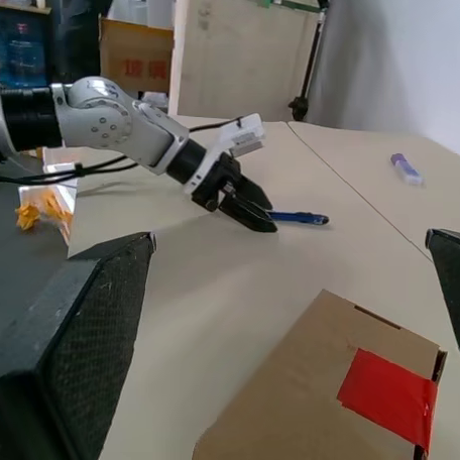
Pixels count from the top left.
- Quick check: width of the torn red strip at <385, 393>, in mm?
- 49 millimetres
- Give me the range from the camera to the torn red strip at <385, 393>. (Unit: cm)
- 21.9 centimetres
